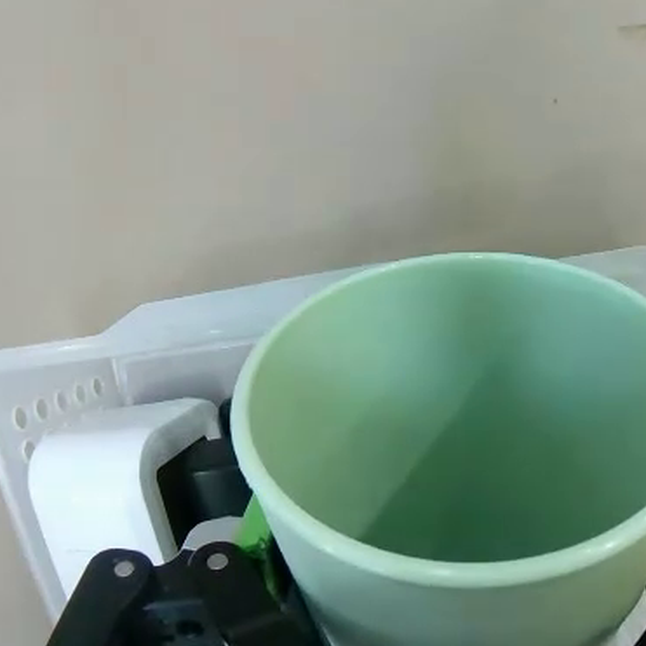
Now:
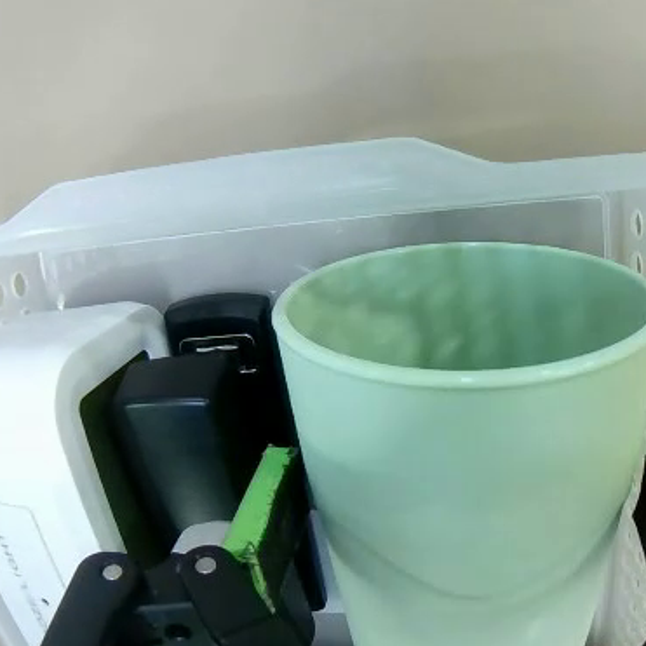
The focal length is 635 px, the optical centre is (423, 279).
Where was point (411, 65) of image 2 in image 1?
[431, 207]
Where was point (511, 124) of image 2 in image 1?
[511, 250]
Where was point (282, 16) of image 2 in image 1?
[327, 171]
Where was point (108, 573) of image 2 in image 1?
on the gripper
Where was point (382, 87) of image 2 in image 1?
[408, 226]
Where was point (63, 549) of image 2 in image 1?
hidden
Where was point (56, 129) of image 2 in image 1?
[144, 261]
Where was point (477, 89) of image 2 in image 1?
[483, 224]
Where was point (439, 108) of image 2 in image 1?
[454, 241]
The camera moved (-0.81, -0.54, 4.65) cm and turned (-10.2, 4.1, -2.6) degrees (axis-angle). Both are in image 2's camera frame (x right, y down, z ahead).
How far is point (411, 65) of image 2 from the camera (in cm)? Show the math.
In image 1: (431, 207)
Lens distortion: too large to triangulate
Depth ≈ 17.2 cm
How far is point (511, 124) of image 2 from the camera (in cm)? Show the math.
In image 1: (511, 250)
Lens distortion: small
Corrected for the turn = (511, 250) rotated by (10.2, -4.1, 2.6) degrees = (470, 138)
Parallax in x = 470 - 511 = -41 px
Pixels from centre = 470 - 423 = 47 px
Depth = (focal length * move right - pixels from centre * move ahead) / parallax = (635 * (-0.81) - 47 * 4.65) / (-41) = (-514.35 - 218.55) / (-41) = -732.9 / (-41) = 17.9 cm
